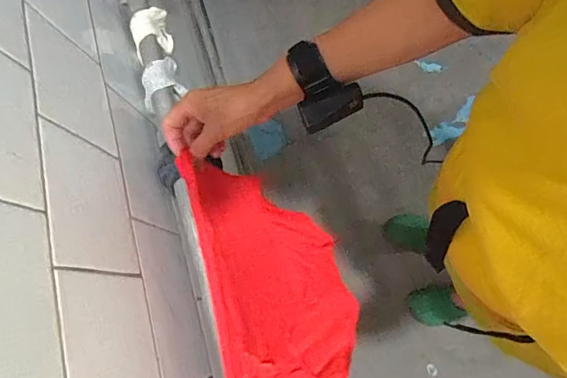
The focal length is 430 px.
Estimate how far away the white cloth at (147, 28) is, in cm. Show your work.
Opposite edges: (154, 6), (166, 55)
Physical span ≈ 9.0 cm
Span in the image = √((166 − 154)² + (55 − 6)²) = 50 px
Depth = focal length × physical span / span in the image = 430 × 9.0 / 50 = 77.4 cm
